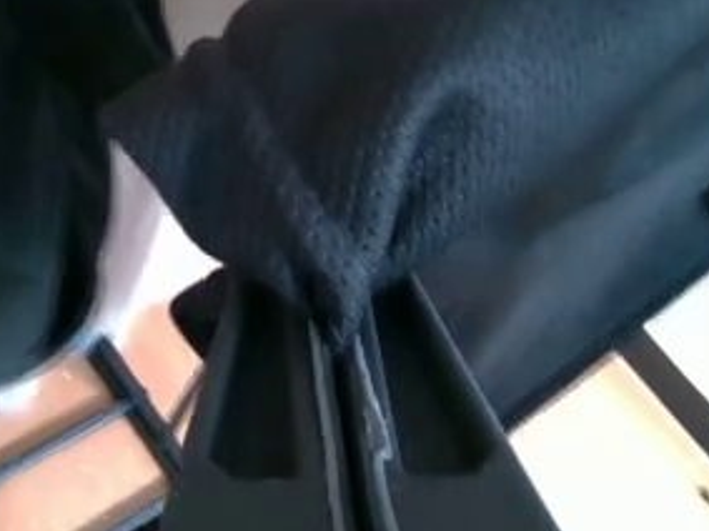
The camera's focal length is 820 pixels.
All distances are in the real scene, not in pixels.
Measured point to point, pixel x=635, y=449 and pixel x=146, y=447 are 3.2 ft apart.
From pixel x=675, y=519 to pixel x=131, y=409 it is 3.5 ft.
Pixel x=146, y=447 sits 4.1 ft from the camera.
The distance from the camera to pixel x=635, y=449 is 5.6 ft.
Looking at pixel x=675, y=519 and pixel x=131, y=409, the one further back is pixel x=675, y=519.
